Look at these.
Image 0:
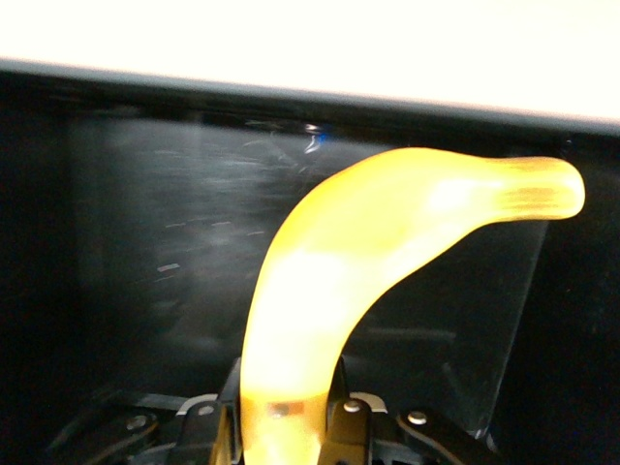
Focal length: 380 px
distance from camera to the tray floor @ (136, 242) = 25.2 centimeters.
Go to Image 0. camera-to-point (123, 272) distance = 25.9 centimeters.
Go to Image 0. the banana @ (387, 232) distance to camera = 9.7 centimeters.
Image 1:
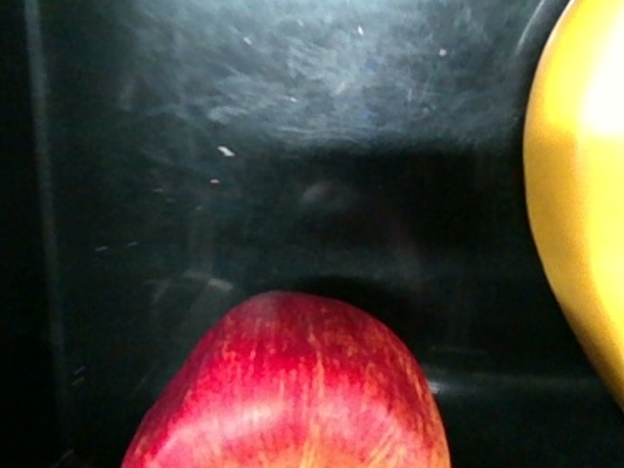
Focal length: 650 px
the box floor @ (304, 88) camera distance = 17.8 centimeters.
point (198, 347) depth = 15.6 centimeters.
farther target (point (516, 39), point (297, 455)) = Point (516, 39).
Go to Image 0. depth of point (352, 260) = 10.0 centimeters.
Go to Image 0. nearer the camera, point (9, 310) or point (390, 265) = Point (390, 265).
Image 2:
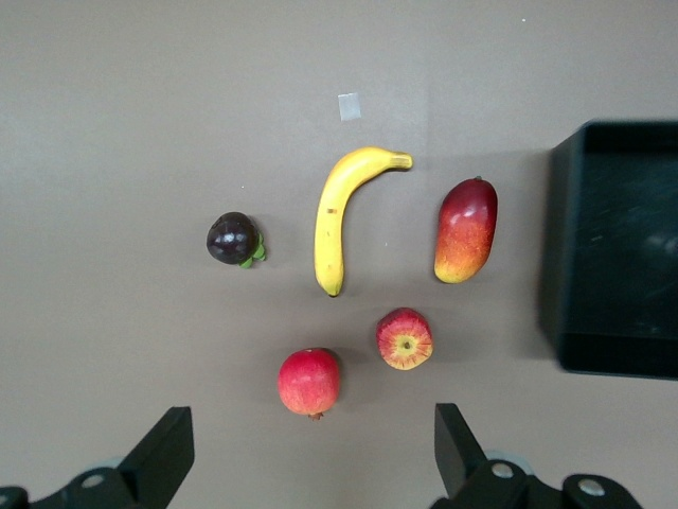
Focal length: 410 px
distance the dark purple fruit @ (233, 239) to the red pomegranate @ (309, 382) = 18.7 centimeters.
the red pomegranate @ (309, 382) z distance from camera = 47.6 centimeters.
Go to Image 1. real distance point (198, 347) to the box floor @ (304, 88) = 7.5 centimeters.
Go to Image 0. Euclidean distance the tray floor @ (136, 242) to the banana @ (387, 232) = 20.8 centimeters.
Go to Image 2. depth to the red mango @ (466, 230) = 44.0 centimeters.
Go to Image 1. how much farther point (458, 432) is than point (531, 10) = 3.7 centimeters.
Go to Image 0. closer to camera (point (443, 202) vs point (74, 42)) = Point (443, 202).
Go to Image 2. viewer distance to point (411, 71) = 47.2 centimeters.
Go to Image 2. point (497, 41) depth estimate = 45.9 centimeters.
